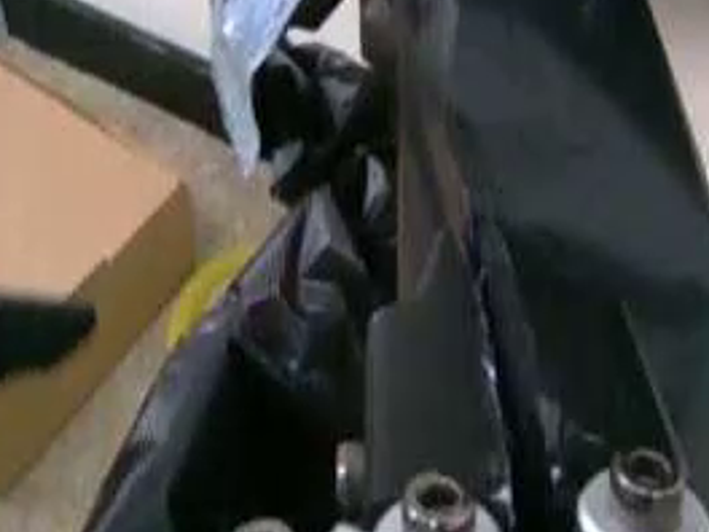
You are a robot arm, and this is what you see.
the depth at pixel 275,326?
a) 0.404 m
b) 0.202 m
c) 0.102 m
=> b) 0.202 m
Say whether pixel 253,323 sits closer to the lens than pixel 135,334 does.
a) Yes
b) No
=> a) Yes
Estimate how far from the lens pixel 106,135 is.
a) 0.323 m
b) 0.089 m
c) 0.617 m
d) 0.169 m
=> c) 0.617 m
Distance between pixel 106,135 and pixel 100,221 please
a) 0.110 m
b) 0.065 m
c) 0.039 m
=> b) 0.065 m
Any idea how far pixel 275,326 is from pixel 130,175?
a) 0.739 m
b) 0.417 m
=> b) 0.417 m
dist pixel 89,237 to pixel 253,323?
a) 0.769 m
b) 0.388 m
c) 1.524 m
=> b) 0.388 m
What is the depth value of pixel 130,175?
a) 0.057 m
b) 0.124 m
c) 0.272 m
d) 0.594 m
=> d) 0.594 m
